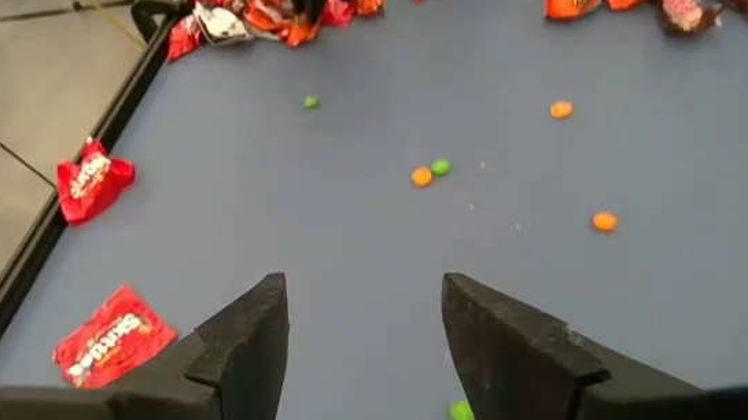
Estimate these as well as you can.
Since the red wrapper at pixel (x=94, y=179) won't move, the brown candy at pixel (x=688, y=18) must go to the left in the image to meet it.
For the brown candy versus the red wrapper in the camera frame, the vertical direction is up.
